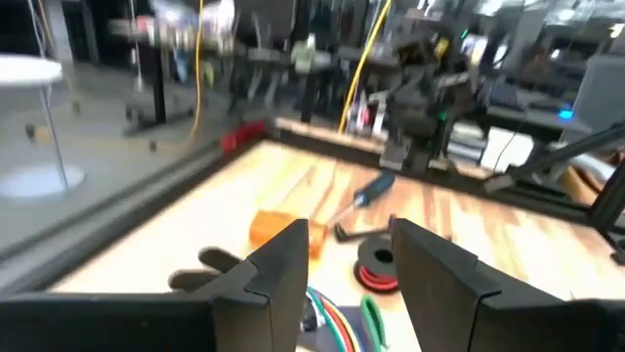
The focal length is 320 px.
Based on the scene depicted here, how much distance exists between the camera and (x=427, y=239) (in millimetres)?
86

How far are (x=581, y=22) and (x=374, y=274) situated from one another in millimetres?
3772

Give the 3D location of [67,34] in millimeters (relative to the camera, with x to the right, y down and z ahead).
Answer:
(-3062, -1788, 3869)

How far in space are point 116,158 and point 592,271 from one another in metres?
2.512

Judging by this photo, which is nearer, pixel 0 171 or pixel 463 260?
pixel 463 260

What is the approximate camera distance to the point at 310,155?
73.8 centimetres

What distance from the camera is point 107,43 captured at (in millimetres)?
3901

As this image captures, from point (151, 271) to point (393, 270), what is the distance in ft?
0.941

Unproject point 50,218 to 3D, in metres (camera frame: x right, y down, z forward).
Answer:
(-1.322, 0.195, 1.559)

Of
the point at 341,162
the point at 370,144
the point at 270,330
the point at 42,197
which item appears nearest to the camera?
the point at 270,330

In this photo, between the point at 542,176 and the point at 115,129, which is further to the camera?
the point at 115,129

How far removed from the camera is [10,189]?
1699 millimetres

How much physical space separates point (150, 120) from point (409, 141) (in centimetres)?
280.1

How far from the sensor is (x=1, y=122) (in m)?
2.411

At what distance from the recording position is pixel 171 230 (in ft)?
1.444

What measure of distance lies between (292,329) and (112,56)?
491.4 cm

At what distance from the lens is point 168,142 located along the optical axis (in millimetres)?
2551

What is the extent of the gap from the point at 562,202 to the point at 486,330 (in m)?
0.785

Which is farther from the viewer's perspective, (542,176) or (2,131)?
(2,131)

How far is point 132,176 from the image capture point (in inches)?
79.23

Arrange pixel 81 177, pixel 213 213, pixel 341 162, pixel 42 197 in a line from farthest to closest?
pixel 81 177, pixel 42 197, pixel 341 162, pixel 213 213

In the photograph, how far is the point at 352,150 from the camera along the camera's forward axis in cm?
76.6

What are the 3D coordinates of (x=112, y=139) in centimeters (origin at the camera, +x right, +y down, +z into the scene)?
(-158.6, -31.3, 245.6)
